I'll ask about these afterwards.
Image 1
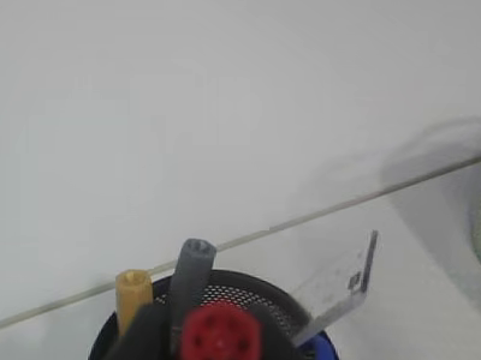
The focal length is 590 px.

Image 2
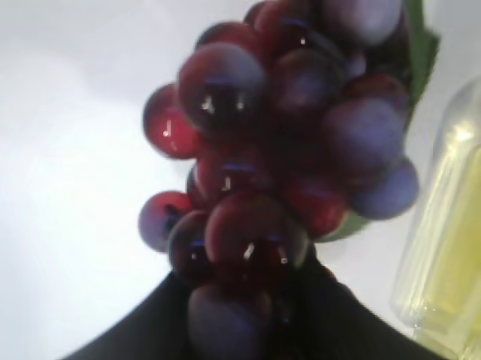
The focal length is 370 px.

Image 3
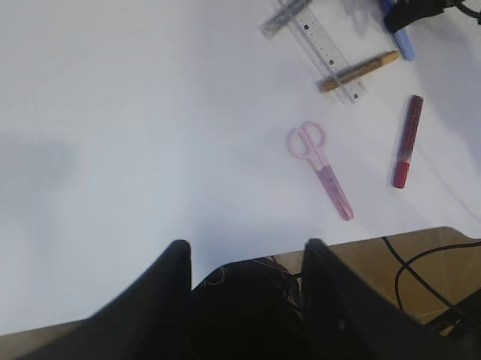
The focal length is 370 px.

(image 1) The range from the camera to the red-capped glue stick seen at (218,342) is 9.2 centimetres.
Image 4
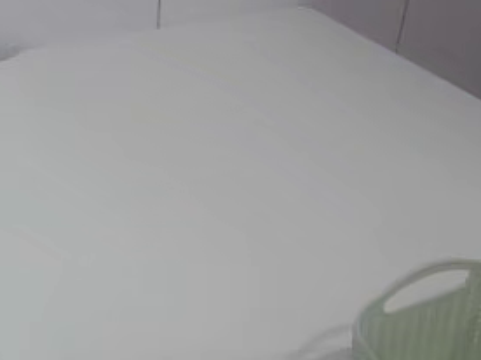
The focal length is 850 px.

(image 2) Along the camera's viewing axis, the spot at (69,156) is 19.7 centimetres out.
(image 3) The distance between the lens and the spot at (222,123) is 39.3 centimetres.
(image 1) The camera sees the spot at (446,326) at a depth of 33.1 centimetres.
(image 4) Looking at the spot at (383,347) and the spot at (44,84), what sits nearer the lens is the spot at (383,347).
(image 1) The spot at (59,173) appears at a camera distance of 37.6 centimetres.
